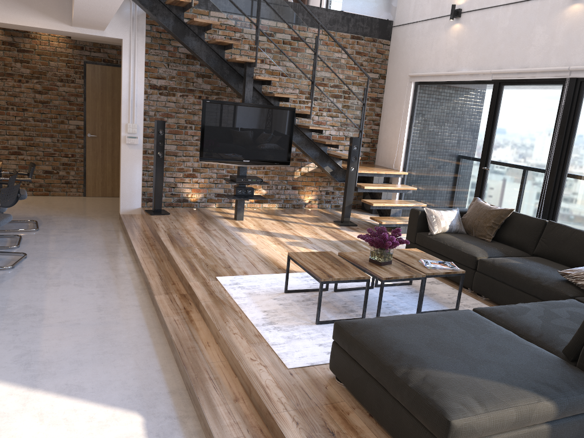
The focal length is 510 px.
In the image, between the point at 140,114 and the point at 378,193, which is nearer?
the point at 140,114

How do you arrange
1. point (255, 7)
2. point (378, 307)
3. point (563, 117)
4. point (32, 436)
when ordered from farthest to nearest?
point (255, 7) → point (563, 117) → point (378, 307) → point (32, 436)

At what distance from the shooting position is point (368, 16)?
299 inches

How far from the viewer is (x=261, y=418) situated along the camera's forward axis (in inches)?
104

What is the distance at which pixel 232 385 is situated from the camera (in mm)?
2939

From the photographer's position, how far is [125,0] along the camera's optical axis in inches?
246

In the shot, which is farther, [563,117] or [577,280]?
[563,117]

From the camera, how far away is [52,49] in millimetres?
7590

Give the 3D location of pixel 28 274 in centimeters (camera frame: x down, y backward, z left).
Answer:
(44, -466, 243)

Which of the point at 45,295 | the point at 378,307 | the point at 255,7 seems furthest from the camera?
the point at 255,7

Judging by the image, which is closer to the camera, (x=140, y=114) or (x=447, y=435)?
(x=447, y=435)

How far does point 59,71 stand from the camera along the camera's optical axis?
25.3 feet

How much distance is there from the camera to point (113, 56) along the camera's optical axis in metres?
7.94

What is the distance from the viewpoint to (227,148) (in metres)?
6.26

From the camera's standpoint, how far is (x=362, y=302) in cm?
414

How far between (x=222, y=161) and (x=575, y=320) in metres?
4.31

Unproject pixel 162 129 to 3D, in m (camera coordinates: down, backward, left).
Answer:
(-1.23, -6.42, 1.65)

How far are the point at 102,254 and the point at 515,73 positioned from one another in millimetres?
4955

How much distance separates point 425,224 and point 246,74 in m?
2.86

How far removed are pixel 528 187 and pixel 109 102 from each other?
625 cm

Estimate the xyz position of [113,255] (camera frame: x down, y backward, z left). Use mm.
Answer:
(305, -5432, 1921)

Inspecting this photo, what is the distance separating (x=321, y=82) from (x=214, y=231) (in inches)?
93.1

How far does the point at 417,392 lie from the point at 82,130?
734 centimetres
